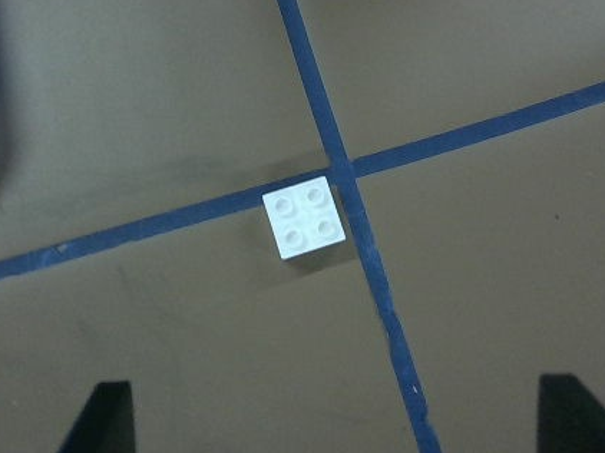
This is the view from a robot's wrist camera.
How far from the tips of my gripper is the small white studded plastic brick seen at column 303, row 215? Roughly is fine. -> 6 inches
